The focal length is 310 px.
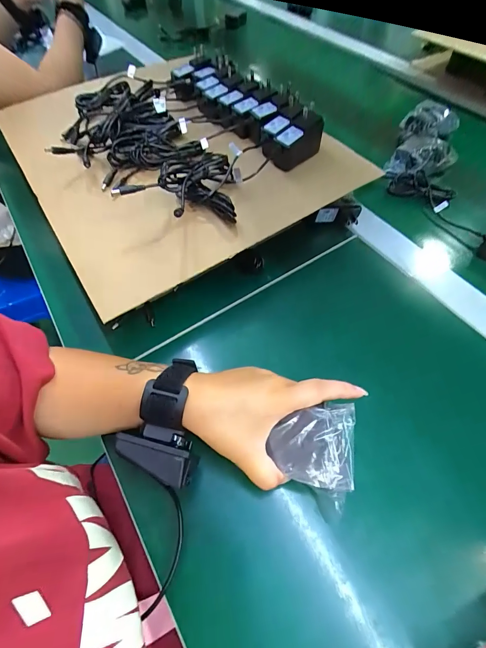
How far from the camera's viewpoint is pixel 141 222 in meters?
0.368

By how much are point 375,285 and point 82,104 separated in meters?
0.521

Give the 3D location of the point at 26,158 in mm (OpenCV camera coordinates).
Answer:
(-316, -242, 460)

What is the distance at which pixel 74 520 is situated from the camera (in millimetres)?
198

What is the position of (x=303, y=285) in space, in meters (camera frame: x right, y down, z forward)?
(0.081, -0.051, 0.419)

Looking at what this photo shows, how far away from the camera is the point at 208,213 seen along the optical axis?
1.202ft

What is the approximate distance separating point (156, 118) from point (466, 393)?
0.550 meters

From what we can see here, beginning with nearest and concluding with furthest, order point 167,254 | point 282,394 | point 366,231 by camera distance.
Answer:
1. point 282,394
2. point 167,254
3. point 366,231

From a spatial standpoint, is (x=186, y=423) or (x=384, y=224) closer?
(x=186, y=423)

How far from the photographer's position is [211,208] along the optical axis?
14.29 inches

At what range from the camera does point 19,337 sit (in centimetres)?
27.0

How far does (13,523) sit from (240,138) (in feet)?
1.533

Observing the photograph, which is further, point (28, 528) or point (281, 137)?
point (281, 137)

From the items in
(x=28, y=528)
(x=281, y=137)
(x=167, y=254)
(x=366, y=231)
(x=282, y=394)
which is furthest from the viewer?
(x=366, y=231)

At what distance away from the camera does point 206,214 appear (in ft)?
1.204

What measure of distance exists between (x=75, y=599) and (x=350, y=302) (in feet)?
1.309

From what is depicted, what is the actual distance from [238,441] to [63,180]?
44.2cm

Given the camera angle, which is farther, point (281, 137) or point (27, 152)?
point (27, 152)

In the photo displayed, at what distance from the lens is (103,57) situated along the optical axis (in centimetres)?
80.9

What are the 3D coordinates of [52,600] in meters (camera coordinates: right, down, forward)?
(-0.105, 0.152, 0.173)

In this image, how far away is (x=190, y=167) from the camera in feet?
1.185

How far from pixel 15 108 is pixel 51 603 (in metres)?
0.654

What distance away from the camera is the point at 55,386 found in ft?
0.880
